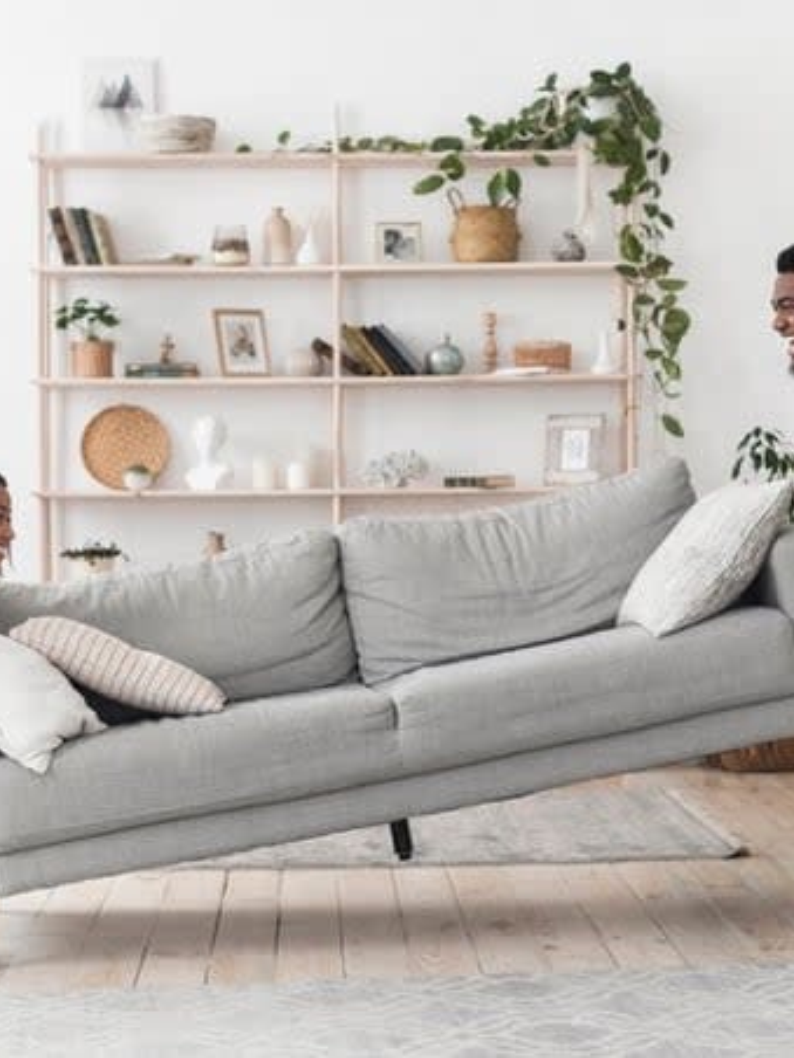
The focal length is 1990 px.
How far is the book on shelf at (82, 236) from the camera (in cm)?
637.9
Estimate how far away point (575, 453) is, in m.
6.551
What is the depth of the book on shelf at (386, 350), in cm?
643.0
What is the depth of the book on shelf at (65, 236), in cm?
638.9
